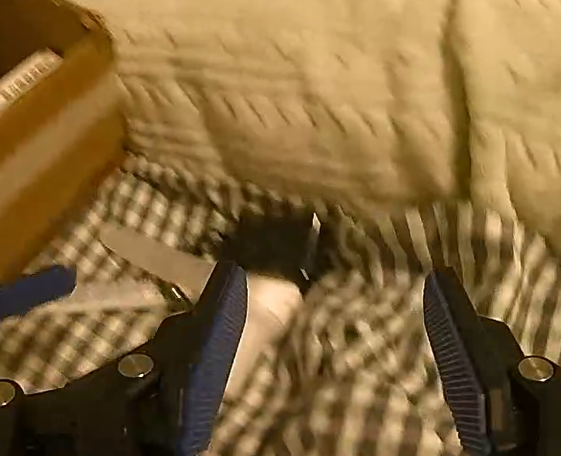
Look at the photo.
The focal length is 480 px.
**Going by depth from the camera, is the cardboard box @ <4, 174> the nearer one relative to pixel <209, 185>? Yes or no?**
yes

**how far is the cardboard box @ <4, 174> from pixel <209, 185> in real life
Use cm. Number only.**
16.1

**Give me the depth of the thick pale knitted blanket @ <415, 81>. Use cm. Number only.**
29.2

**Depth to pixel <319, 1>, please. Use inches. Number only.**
13.0

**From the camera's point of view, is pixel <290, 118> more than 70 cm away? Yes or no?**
no

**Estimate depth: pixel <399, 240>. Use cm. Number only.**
31.0

